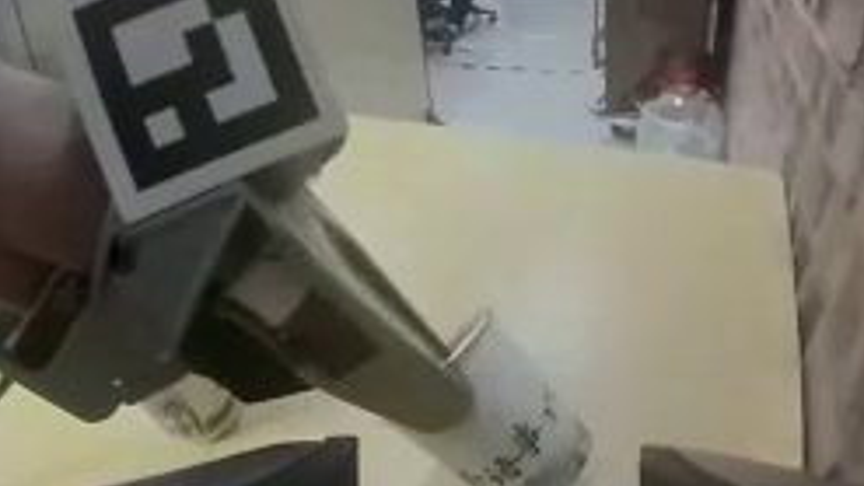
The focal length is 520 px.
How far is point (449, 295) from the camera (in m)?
0.41
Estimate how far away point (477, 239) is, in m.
0.47
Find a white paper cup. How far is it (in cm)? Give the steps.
Pixel: (519, 449)
Edge pixels: (462, 476), (551, 387)
Span in the image = sqrt((551 - 462)^2 + (476 - 387)^2) = 126 px
Actual span ≈ 5.4 cm
Distance = focal length * actual span / span in the image = 520 * 5.4 / 126 = 22.3 cm
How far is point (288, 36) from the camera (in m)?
0.13
